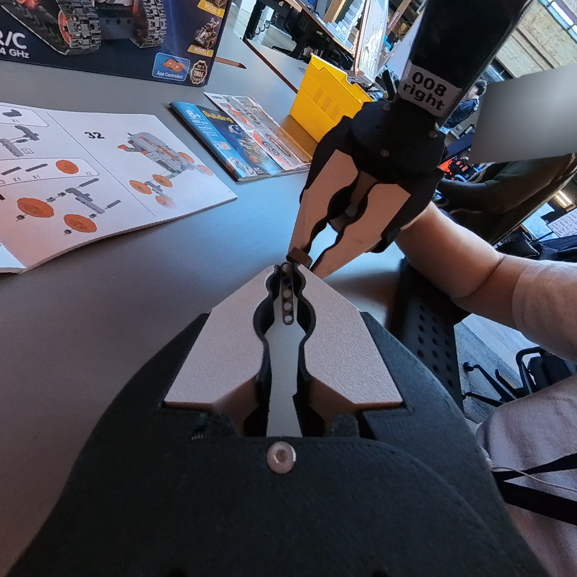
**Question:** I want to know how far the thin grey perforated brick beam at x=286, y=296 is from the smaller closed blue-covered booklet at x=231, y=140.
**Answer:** 276 mm

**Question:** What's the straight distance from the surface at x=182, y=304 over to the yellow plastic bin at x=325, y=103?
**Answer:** 503 mm

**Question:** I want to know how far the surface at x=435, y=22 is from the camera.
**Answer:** 126 mm

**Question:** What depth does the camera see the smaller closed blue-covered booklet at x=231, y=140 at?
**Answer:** 317 mm

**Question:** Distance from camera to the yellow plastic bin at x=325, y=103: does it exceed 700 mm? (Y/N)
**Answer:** N

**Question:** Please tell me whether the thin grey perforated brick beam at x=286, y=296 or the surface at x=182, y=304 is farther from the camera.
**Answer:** The surface at x=182, y=304

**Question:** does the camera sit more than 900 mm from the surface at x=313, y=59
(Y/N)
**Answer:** N

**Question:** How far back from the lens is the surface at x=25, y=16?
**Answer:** 185 mm

